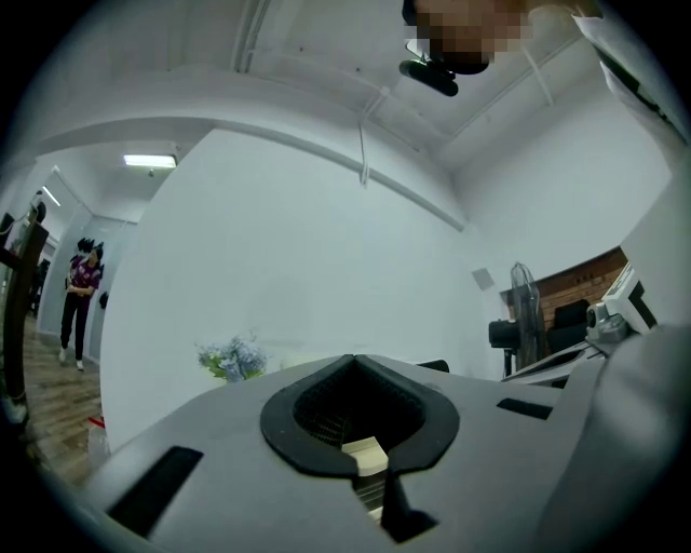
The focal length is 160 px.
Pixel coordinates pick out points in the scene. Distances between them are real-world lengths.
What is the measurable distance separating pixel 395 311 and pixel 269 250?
607 millimetres

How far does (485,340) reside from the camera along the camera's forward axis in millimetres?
1109

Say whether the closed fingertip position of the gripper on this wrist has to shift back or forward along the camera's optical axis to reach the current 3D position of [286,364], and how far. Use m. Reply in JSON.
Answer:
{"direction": "forward", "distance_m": 0.364}

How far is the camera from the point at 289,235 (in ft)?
2.039

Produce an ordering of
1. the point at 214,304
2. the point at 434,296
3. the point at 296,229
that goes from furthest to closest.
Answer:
the point at 434,296, the point at 296,229, the point at 214,304

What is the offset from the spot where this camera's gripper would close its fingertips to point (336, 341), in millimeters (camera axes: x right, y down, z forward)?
(-52, 190, 466)

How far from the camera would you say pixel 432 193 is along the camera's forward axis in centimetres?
127.9

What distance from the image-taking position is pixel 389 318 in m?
0.716

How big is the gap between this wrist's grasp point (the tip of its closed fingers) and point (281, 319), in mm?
477

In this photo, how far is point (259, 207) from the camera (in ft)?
1.956

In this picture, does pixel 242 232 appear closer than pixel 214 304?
No

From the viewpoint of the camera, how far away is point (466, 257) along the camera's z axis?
1.341 meters

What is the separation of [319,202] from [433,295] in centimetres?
82.7

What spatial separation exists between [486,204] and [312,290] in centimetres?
193.3

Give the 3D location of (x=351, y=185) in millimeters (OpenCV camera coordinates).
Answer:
(19, -537, 891)

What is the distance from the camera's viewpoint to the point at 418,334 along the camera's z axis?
768 mm

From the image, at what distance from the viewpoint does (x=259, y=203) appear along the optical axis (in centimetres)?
60.1

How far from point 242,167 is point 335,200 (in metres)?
0.486

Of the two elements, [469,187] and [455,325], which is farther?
[469,187]

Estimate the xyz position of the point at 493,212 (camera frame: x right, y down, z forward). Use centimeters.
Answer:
(147.7, -64.8, 126.7)

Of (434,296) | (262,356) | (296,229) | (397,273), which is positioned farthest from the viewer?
(434,296)

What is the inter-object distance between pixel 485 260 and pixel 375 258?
4.339ft

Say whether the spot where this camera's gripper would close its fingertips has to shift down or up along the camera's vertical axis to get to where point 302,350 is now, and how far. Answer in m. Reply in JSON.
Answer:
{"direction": "down", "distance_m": 0.199}

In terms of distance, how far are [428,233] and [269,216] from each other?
104.0cm

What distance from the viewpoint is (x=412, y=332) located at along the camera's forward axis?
2.478 feet

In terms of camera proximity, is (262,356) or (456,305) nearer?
(262,356)

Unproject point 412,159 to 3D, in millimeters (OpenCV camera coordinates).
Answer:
(648, -1171, 1369)
